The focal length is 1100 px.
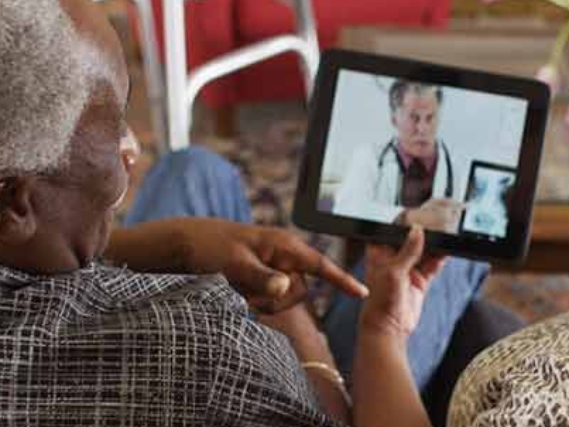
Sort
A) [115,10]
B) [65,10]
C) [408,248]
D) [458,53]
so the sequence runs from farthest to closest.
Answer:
1. [115,10]
2. [458,53]
3. [408,248]
4. [65,10]

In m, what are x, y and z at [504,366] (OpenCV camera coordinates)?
(0.22, 0.15, 1.07)

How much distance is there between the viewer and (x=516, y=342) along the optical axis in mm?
1116

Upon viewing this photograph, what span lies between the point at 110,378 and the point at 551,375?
341 millimetres

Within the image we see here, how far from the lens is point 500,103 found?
4.18 feet

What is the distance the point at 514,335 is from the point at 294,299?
0.89 ft

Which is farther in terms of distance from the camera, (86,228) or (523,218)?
(523,218)

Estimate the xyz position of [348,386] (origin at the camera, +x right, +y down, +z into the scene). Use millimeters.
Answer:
(78, 210, 1335)

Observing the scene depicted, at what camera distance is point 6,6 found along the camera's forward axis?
0.81 m

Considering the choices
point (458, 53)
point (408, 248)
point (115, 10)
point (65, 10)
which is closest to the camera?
point (65, 10)

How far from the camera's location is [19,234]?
2.93 ft

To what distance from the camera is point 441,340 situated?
142 centimetres

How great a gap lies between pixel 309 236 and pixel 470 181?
1.09m

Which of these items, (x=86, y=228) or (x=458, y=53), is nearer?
(x=86, y=228)

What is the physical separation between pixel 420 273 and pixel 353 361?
136mm

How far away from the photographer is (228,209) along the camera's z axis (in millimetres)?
1569

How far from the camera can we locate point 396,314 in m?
1.25

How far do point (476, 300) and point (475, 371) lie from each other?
40cm

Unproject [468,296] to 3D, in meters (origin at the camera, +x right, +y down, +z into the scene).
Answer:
(0.25, 0.11, 1.49)

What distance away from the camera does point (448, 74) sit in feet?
4.23

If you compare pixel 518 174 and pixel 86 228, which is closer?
pixel 86 228

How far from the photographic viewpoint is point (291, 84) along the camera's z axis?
2956mm

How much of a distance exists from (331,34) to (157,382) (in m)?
2.04
